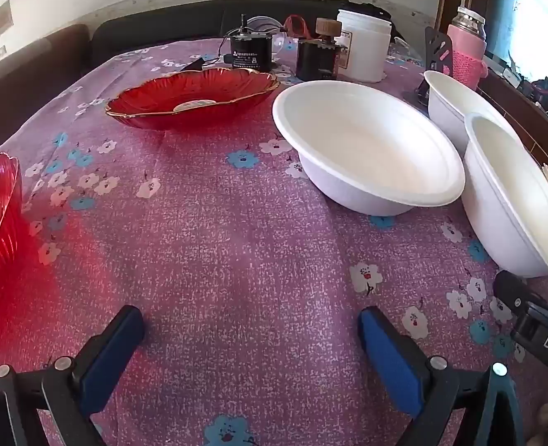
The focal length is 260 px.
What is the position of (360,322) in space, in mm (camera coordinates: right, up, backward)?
(46, -51, -120)

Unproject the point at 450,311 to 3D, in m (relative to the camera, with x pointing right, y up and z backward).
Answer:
(0.121, -0.057, -0.133)

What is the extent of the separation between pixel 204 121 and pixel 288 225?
0.397 feet

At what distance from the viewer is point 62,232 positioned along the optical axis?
0.147 meters

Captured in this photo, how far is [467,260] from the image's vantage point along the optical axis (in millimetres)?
159

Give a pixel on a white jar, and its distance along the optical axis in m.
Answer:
(363, 45), 0.291 m

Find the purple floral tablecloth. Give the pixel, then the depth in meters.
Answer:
[234,253], 0.150 meters

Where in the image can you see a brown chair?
[24, 78]

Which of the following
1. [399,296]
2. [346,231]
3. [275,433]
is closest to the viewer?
[275,433]

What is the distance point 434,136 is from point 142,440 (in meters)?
0.288

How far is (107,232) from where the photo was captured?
152 mm

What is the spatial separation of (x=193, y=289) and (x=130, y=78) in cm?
42.6

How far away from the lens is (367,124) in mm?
210

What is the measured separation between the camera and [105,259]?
13.8 centimetres

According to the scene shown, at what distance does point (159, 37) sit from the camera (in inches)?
40.17

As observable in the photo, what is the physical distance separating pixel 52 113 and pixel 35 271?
0.337 metres

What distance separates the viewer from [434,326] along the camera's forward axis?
127 millimetres

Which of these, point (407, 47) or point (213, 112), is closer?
point (213, 112)

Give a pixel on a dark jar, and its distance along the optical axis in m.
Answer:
[317, 58], 0.285 m

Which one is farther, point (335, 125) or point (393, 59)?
point (393, 59)

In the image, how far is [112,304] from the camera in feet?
0.398
